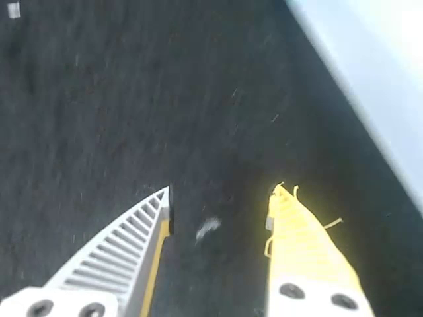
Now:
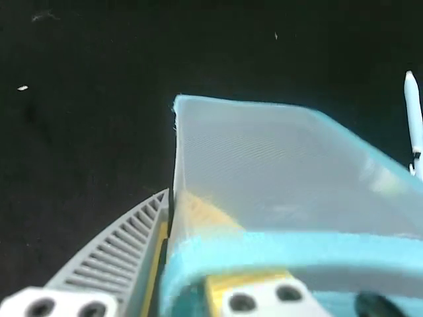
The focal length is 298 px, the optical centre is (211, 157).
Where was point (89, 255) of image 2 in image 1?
on the gripper
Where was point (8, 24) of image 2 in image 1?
out of view
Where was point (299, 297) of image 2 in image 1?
on the gripper
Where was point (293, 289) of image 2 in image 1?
on the gripper
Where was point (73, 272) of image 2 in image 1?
on the gripper
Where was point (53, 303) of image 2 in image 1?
on the gripper
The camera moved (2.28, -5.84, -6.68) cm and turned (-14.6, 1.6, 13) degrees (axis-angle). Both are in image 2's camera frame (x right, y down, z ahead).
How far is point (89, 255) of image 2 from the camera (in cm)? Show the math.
Match in image 1: it moves with the camera, so can't triangulate
Estimated depth: about 9.4 cm
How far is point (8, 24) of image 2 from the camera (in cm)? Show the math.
Match in image 1: out of view, so can't triangulate
Estimated depth: about 30.8 cm
